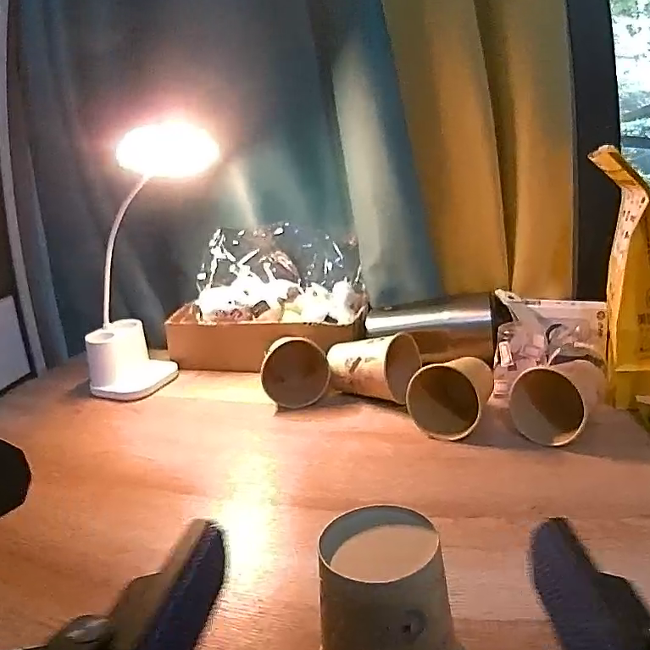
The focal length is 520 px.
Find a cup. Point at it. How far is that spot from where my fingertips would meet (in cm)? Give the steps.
Where the fingertips would meet: at (382, 530), depth ≈ 12.9 cm
Cup: at (445, 398), depth ≈ 49.1 cm
Forward = object depth - fingertip depth = 49.1 - 12.9 = 36.2 cm
Right of the fingertips ≈ 6.3 cm
Down from the fingertips ≈ -2.5 cm
Distance = √(forward² + right² + down²) = √(36.2² + 6.3² + (-2.5)²) = 36.8 cm
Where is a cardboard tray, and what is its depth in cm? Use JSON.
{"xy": [196, 345], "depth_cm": 64.2}
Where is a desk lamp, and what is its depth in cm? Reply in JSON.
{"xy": [172, 149], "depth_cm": 50.2}
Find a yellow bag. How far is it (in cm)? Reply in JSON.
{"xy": [642, 249], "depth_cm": 43.6}
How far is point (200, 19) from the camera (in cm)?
54.9
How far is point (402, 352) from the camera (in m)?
0.53
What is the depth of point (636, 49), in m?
2.39
